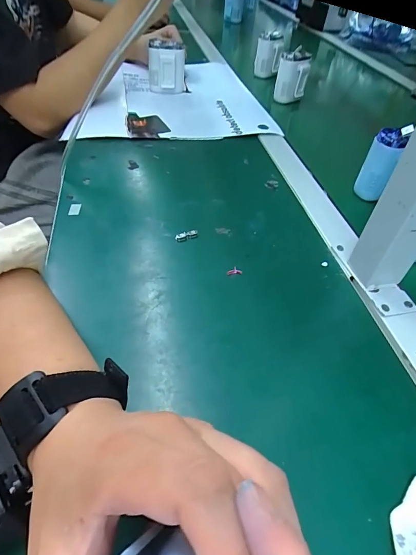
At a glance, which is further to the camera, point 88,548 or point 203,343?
point 203,343

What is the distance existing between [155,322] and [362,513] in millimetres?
194

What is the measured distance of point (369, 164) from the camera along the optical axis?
1.408 feet

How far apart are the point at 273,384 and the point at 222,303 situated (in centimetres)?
8.5

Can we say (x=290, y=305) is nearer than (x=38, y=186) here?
Yes

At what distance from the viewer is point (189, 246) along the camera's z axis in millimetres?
365

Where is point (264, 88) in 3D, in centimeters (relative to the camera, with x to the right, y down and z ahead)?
(13.2, -44.0, 79.1)

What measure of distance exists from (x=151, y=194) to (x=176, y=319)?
7.91 inches

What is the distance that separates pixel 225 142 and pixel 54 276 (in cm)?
35.3

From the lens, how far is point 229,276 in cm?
33.6

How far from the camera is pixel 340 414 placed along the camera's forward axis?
0.813 feet

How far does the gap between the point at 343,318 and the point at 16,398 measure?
0.854 feet

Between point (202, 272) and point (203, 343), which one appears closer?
point (203, 343)

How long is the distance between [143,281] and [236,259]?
0.323 ft

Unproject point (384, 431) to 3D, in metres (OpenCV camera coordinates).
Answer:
(0.124, 0.108, 0.237)

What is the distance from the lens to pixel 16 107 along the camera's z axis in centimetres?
53.6

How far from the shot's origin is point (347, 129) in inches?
51.21

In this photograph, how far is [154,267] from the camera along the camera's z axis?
33.8cm

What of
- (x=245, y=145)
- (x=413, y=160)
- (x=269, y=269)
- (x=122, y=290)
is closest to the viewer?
(x=413, y=160)

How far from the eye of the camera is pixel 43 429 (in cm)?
16.6

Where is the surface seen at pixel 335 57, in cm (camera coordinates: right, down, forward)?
(43.2, -74.5, 114.9)

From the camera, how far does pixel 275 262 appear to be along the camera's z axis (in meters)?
0.353

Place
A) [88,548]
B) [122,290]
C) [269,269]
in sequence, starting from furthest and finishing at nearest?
[269,269] → [122,290] → [88,548]
